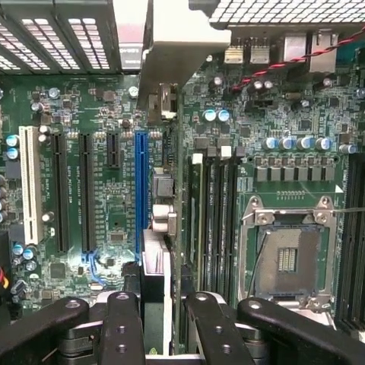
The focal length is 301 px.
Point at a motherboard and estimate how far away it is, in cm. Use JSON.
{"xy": [93, 98], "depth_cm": 21.9}
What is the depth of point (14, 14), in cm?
12.0
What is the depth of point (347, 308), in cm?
24.1
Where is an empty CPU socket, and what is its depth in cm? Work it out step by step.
Position in the image: (285, 256)
Edge pixels: (240, 246), (334, 251)
Apparent size = √((334 − 240)² + (251 − 246)²) = 94 px
Real size ≈ 7.6 cm
Depth = focal length × real size / apparent size = 301 × 7.6 / 94 = 24.3 cm
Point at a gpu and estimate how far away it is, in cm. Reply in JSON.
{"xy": [155, 263], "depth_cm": 12.6}
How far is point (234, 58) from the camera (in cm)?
20.2
